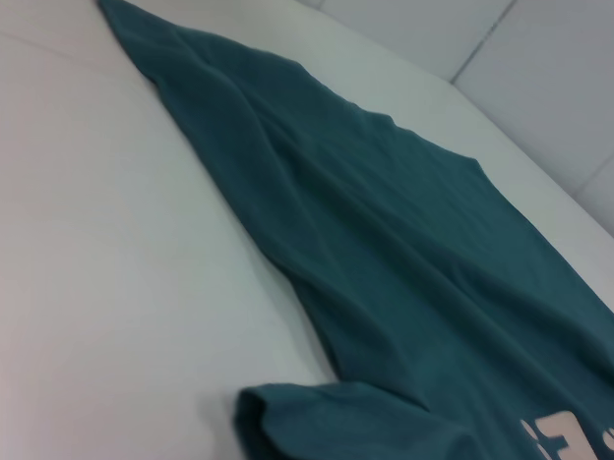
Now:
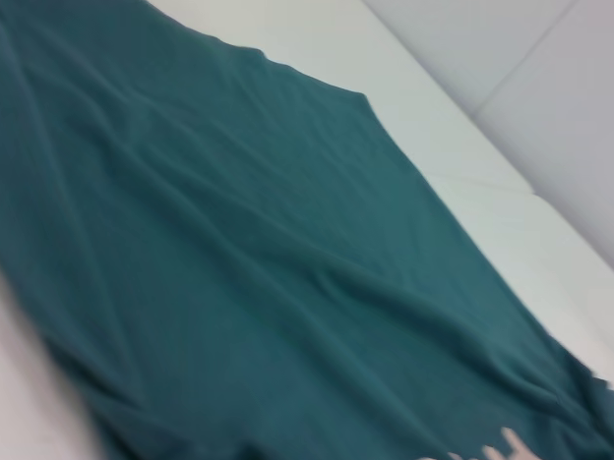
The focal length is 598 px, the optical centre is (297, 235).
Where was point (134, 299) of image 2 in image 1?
[325, 256]
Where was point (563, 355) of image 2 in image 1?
out of view
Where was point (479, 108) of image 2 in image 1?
[581, 187]
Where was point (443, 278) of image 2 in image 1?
[562, 304]
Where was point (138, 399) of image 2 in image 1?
[344, 307]
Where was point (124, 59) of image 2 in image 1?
[293, 109]
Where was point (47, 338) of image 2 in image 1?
[277, 263]
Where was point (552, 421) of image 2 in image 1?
out of view
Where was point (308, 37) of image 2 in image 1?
[423, 115]
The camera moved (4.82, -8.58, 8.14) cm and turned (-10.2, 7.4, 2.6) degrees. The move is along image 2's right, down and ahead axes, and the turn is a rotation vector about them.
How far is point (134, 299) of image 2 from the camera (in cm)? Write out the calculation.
Same point in image 1: (325, 256)
Lens distortion: small
With the camera's turn undone = (325, 256) rotated by (10.2, -7.4, -2.6) degrees = (246, 149)
Disparity in y = 149 − 299 = -150 px
Pixels from centre = 149 − 235 = -86 px
Depth = (focal length × move down − pixels from centre × move ahead) / disparity = (598 × (-8.58) − (-86) × 8.14) / (-150) = (-5130.84 − (-700.04)) / (-150) = -4430.8 / (-150) = 29.5 cm
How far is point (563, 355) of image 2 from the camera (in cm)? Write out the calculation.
Same point in image 1: out of view, so can't triangulate
Depth ≈ 52.2 cm
